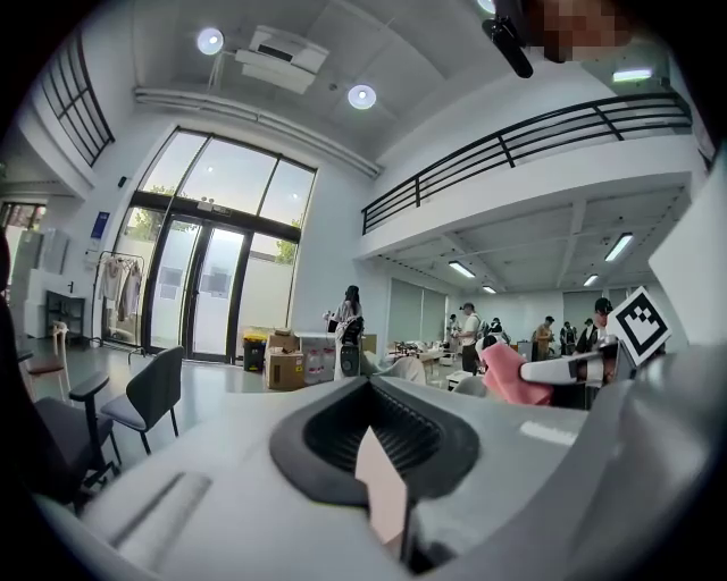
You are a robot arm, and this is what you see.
- range to the point at column 293, row 352: 2.2 m
- farther from camera (the point at column 427, row 296 vs the point at column 504, row 188): The point at column 427, row 296
- camera depth of the point at column 357, row 227: 3.6 m
- the point at column 217, row 241 or the point at column 366, row 200 farther away: The point at column 366, row 200
- the point at column 432, row 161 distance from lens: 2.4 m
